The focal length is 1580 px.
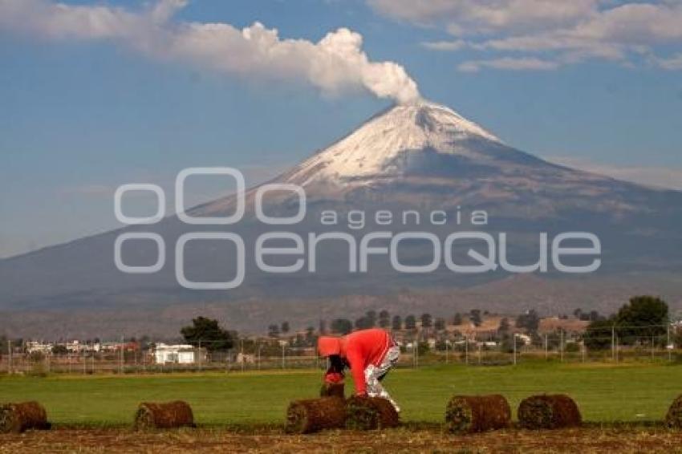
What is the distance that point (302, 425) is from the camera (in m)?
24.8

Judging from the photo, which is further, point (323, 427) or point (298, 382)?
point (298, 382)

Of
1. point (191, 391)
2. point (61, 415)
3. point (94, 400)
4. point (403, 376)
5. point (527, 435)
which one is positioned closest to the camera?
point (527, 435)

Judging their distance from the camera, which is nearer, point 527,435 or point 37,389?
point 527,435

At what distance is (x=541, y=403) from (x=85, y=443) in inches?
283

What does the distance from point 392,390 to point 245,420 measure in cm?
2162

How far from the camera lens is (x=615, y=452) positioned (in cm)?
2091

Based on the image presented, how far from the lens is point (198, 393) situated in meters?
52.9

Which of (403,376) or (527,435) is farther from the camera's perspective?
(403,376)

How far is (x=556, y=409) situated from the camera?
972 inches

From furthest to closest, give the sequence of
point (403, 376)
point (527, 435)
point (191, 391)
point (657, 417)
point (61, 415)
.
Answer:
point (403, 376) > point (191, 391) > point (61, 415) > point (657, 417) > point (527, 435)

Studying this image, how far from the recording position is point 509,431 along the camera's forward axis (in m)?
24.3

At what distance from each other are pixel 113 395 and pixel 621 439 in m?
32.9

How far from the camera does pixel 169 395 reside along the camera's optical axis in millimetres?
50750

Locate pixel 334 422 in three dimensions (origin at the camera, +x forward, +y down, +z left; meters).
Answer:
(25.16, 3.12, 0.11)

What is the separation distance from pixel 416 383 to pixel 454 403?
33305 mm

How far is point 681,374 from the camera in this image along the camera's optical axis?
191ft

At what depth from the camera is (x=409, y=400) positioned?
1596 inches

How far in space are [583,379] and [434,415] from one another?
90.4 ft

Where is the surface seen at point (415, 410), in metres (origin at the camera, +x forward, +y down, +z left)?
(33.59, 3.90, -1.58)

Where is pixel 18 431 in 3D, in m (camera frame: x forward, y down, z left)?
(27.08, 3.51, 5.53)

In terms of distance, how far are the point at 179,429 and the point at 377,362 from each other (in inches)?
140

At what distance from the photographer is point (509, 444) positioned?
22281 mm
